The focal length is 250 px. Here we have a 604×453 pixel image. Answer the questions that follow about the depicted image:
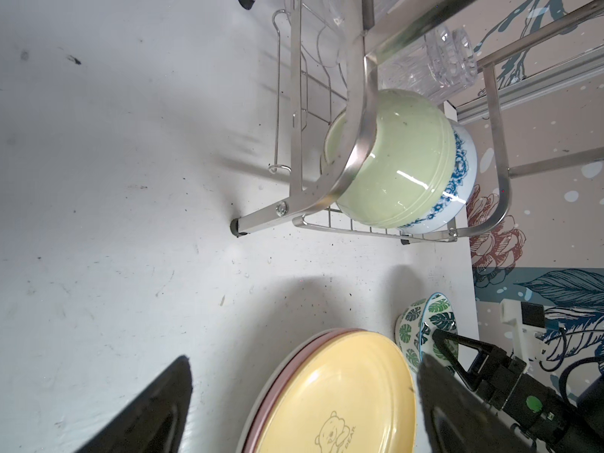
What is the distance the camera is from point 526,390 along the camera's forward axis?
1.057ft

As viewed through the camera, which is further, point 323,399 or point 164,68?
point 323,399

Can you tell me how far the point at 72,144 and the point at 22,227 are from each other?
0.179 feet

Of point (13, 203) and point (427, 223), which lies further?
point (427, 223)

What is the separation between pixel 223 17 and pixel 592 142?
788mm

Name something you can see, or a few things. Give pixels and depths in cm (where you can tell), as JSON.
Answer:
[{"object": "clear glass", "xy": [449, 59]}, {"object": "cream-yellow plate", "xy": [337, 395], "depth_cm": 25.3}, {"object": "blue-white patterned bowl", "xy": [460, 165]}, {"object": "pale green bowl", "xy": [394, 165], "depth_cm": 16.9}]

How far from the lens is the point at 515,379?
1.063 feet

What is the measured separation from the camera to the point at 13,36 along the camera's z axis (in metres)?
0.153

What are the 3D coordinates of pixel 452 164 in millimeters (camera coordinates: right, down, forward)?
(118, -46, 198)

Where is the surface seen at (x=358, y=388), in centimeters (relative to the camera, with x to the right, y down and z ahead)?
(5.9, 15.7, 26.8)

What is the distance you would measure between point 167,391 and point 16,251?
0.470 feet

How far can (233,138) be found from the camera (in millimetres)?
243

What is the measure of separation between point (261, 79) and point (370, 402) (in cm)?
34.5

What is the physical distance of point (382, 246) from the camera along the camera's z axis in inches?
15.52

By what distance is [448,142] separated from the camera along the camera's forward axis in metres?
0.190

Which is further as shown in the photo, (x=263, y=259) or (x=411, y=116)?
(x=263, y=259)

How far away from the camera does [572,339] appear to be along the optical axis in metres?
0.566

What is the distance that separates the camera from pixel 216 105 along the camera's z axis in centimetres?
23.6
